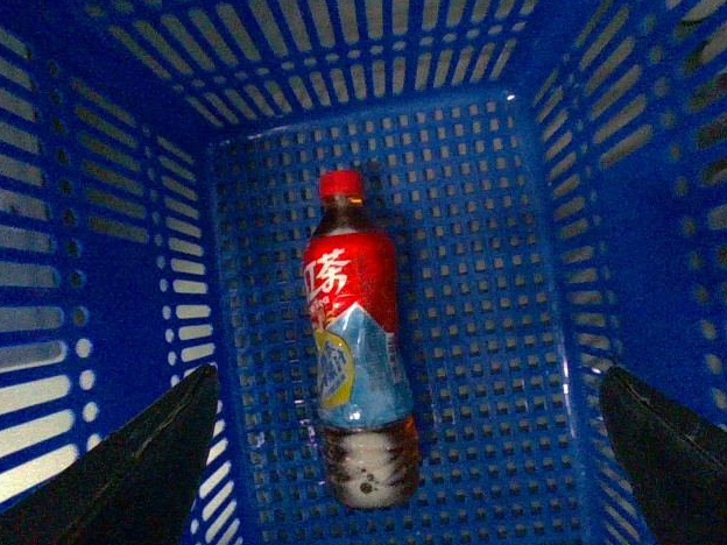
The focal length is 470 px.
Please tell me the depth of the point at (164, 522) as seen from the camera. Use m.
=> 0.079
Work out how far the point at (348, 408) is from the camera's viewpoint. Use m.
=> 0.302
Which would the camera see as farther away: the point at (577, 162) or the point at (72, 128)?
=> point at (577, 162)
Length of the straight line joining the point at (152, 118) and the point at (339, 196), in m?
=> 0.136
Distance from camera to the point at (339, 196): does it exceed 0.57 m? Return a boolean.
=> False
